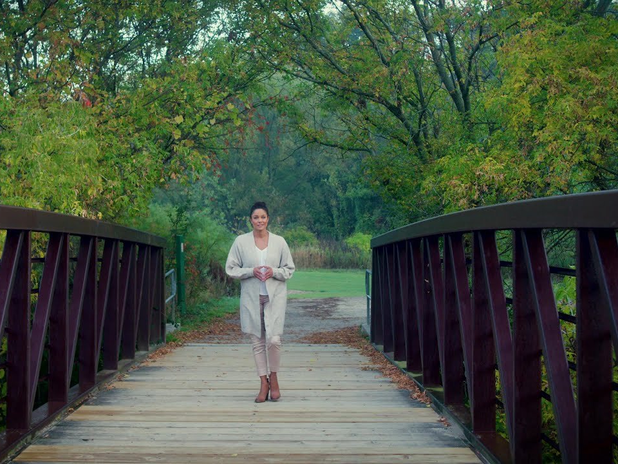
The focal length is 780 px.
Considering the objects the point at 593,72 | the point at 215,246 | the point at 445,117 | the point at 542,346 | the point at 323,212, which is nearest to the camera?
the point at 542,346

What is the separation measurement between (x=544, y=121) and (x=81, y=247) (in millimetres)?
6471

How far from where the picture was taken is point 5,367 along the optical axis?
13.8 ft

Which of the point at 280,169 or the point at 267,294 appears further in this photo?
the point at 280,169

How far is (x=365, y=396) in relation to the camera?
5685 mm

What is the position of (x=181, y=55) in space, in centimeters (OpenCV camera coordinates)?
(-229, -316, 1392)

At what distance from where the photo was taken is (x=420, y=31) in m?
13.8

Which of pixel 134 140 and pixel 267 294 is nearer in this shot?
pixel 267 294

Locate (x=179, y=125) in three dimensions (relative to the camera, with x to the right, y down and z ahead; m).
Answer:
(-2.13, -1.76, 12.79)

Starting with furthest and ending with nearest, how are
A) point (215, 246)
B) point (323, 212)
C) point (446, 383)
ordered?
point (323, 212), point (215, 246), point (446, 383)

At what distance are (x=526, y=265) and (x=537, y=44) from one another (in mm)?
7351

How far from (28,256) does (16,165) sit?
495 cm

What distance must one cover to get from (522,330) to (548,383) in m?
0.47

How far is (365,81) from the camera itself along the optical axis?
13.5 m

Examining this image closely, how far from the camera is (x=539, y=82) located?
995 centimetres

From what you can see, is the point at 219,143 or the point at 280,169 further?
the point at 280,169

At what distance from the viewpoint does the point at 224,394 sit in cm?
575

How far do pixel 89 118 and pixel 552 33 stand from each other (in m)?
6.14

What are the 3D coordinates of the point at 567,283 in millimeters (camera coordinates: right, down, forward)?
(2478, 498, 7637)

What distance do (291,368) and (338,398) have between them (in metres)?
1.60

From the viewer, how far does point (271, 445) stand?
4.11 m

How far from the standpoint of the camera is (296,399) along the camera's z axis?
5.59 meters

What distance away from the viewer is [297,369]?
7.08 metres
